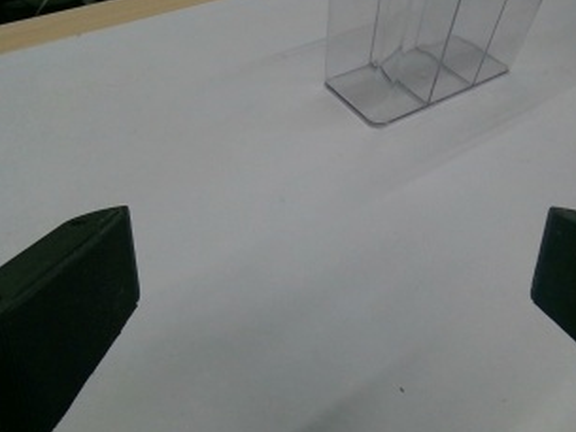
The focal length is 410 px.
### How far does the spot at pixel <299, 349> lie from the point of view of this shot? Answer in cm.
16.6

### How much further from the lens than the spot at pixel <106, 398> is the spot at pixel <335, 82>? Answer in cm.
11.2

### Depth order question: does the spot at pixel <289, 268> come after the spot at pixel <123, 89> going away from the camera? (yes/no)
no

### From the viewpoint of this shot, is the spot at pixel <123, 346> under 20 cm away? (yes/no)
yes

### How far is the spot at pixel <123, 346> away from the spot at pixel <542, 397>? Answer in cm.
16.6

### Need depth of the spot at pixel <542, 397> from the camera. Answer in cm.
15.1

